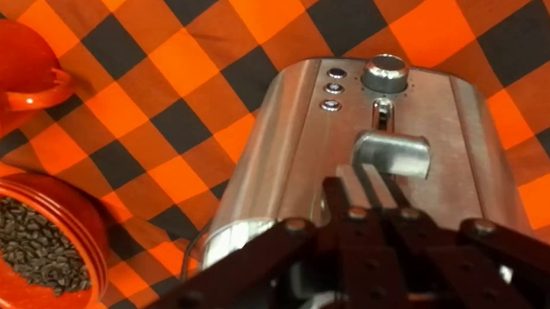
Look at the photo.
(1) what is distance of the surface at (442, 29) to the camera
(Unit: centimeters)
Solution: Approximately 29.3 cm
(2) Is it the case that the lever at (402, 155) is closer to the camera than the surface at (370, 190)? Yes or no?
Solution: No
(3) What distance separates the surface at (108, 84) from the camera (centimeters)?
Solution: Approximately 37.5 cm
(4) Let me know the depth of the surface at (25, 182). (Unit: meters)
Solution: Approximately 0.395 m
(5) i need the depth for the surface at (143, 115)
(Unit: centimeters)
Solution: Approximately 38.4 cm
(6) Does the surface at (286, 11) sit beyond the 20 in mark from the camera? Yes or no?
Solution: No
